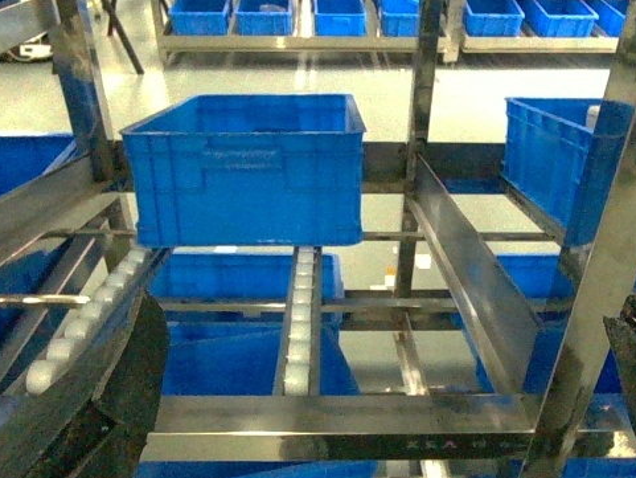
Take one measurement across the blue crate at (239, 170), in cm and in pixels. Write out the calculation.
Physical size: about 30.0 cm
Edge pixels: (134, 172), (362, 168)
Size in the image = sqrt((362 - 134)^2 + (172 - 168)^2) = 228 px
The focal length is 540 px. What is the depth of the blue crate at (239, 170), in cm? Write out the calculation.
Depth = focal length * physical size / size in the image = 540 * 30.0 / 228 = 71.1 cm
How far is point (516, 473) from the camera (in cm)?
47.1
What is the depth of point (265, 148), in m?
0.69
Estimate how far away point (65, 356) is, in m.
0.51
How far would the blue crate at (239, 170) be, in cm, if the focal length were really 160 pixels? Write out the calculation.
Depth = focal length * physical size / size in the image = 160 * 30.0 / 228 = 21.1 cm
